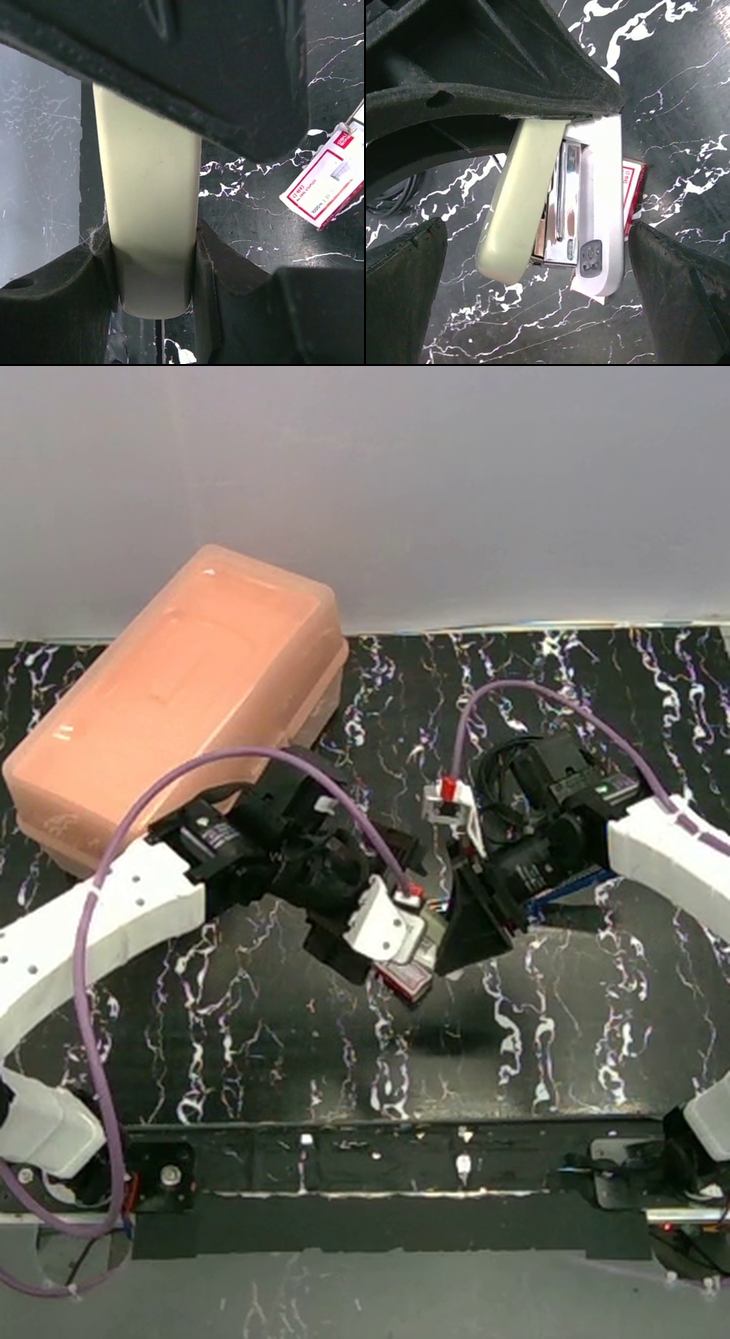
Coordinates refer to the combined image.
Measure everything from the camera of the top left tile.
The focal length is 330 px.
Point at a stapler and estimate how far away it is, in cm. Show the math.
Pixel: (154, 189)
Edge pixels: (105, 204), (197, 195)
Span in pixels = sqrt((197 - 105)^2 + (204 - 195)^2) = 92 px
True span: about 2.8 cm
Distance from the camera = focal length * true span / span in pixels = 330 * 2.8 / 92 = 10.0 cm
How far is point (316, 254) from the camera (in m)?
0.238
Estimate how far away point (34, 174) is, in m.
0.488
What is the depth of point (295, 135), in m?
0.063
